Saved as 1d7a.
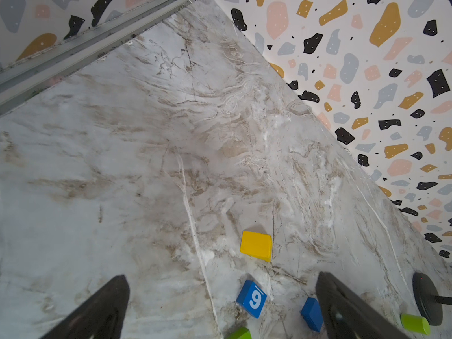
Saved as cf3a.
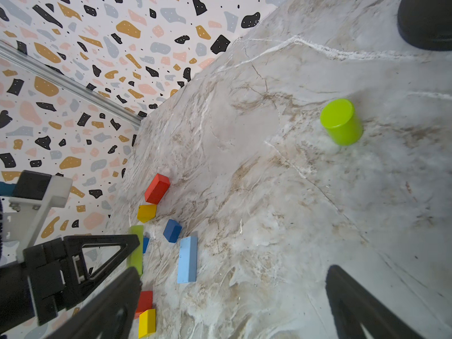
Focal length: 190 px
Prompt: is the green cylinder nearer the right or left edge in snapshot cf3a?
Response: right

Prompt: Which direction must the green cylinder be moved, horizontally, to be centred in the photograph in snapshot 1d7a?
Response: left

